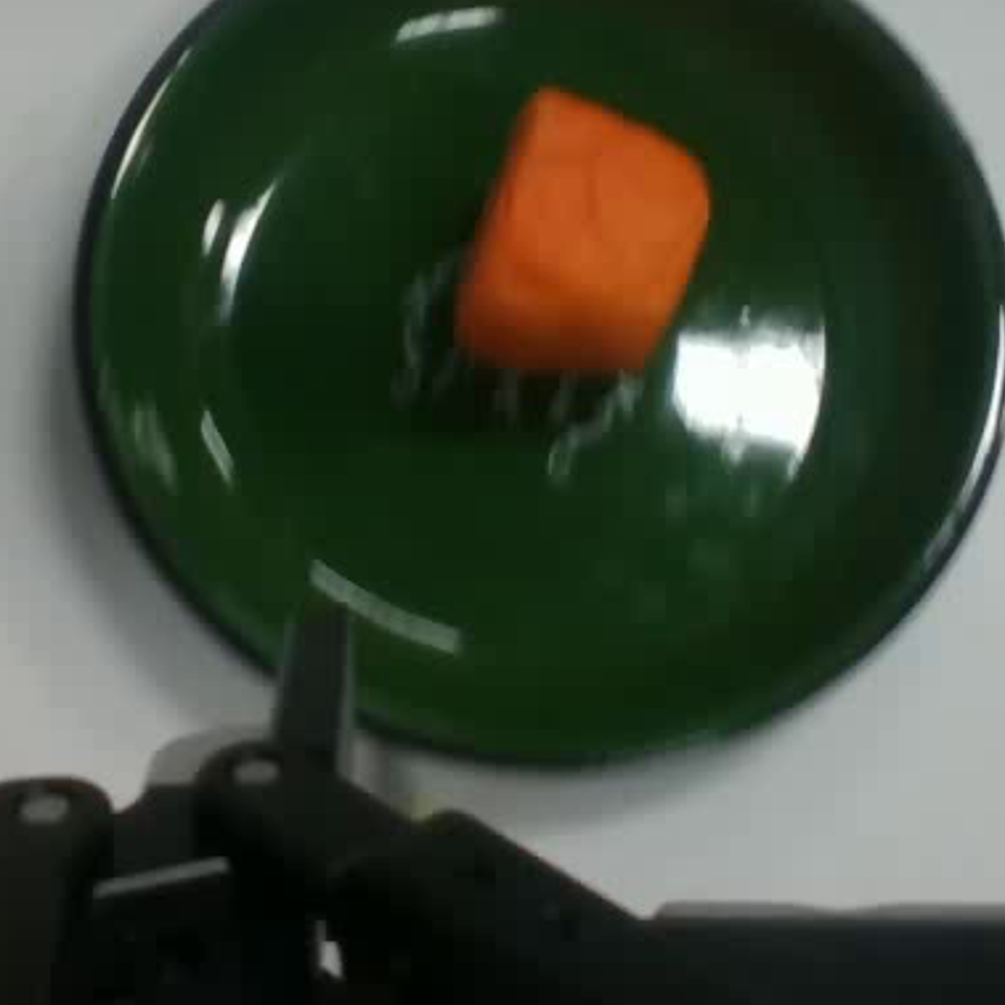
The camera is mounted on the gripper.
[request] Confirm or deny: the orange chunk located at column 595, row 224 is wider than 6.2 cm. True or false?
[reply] False.
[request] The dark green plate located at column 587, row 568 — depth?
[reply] 38 cm.
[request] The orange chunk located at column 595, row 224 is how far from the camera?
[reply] 36 cm.
